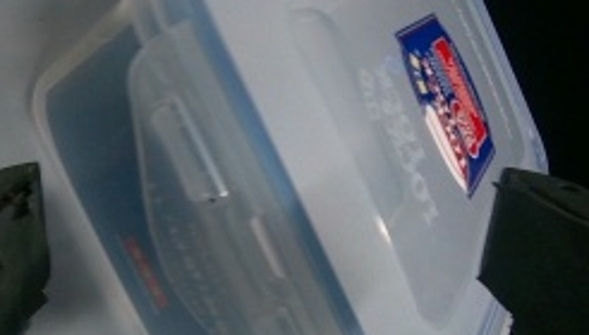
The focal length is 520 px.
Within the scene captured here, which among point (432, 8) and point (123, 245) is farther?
point (432, 8)

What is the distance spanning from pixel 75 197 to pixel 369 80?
8.3 centimetres

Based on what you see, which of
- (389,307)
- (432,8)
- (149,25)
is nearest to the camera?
(149,25)

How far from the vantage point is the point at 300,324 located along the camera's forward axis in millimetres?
97

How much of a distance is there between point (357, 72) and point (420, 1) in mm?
65

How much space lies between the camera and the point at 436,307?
129 millimetres

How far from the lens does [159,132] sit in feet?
0.317

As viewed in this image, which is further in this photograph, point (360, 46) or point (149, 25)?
point (360, 46)

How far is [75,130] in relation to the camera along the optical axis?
119mm

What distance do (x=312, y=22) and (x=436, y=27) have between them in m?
0.077

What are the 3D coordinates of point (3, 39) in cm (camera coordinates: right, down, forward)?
(-7.9, -3.5, 13.1)

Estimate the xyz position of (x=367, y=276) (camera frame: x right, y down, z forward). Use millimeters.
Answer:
(15, 22, 109)

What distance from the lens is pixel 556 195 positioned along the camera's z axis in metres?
0.089

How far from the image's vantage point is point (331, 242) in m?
0.103

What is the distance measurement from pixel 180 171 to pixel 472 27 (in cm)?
16.2

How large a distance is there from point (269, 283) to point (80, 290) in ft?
0.199

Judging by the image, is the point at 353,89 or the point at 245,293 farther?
the point at 353,89

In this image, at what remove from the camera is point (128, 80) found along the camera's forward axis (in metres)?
0.099

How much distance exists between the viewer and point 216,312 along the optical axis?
0.358ft

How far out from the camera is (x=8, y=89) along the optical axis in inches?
5.05

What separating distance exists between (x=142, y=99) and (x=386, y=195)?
60 mm

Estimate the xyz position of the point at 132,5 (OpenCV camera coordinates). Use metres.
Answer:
(-0.030, -0.030, 0.093)

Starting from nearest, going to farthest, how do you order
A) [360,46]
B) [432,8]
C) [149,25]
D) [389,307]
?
1. [149,25]
2. [389,307]
3. [360,46]
4. [432,8]
